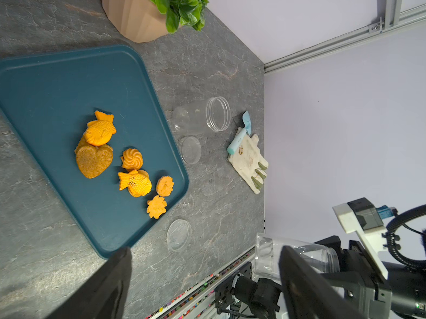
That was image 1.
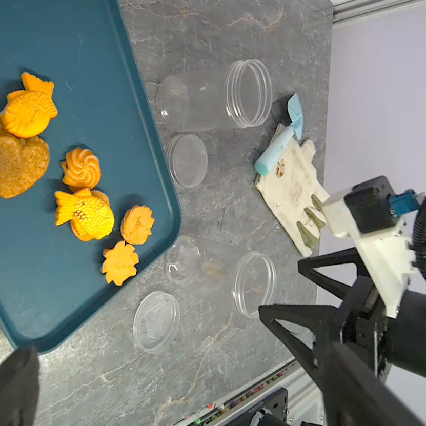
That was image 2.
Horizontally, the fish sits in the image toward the left.
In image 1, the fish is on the left.
